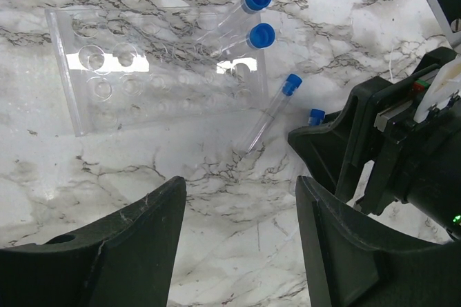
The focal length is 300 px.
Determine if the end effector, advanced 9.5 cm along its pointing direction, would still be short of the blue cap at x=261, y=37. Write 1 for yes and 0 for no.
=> 0
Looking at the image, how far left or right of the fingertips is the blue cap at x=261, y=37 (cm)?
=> Roughly 1.0 cm right for the blue cap at x=261, y=37.
